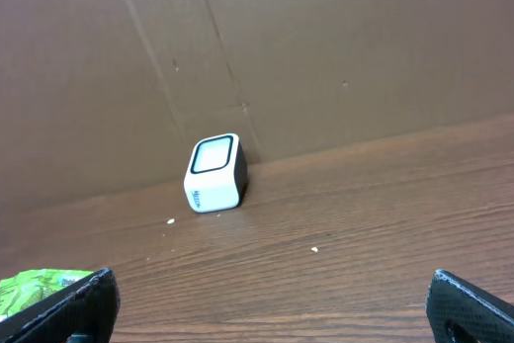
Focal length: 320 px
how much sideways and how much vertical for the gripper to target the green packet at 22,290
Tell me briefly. Shift 30.2 centimetres to the left and 22.0 centimetres down.
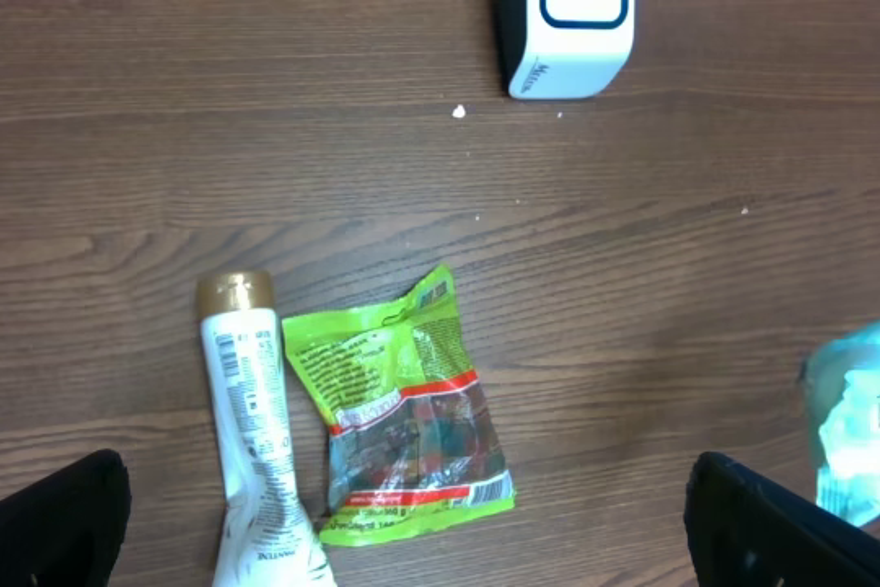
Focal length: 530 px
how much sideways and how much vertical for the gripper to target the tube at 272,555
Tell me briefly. Shift 7.3 centimetres to the left and 19.7 centimetres down.
